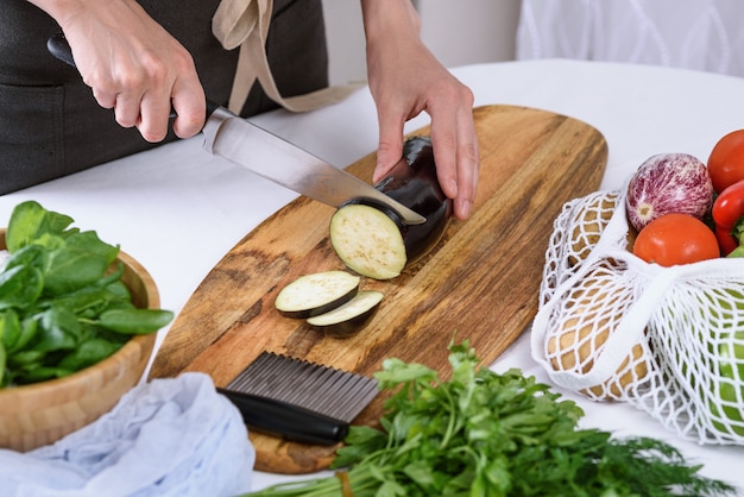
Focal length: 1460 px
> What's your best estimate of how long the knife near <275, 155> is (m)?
Around 0.348 meters
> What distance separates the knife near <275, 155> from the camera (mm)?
Around 1221 millimeters
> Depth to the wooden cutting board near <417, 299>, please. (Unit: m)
Around 1.207 meters
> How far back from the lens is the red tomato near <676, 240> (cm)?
Around 110.7 centimeters
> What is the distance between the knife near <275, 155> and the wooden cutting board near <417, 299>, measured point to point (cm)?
Around 16.9 centimeters
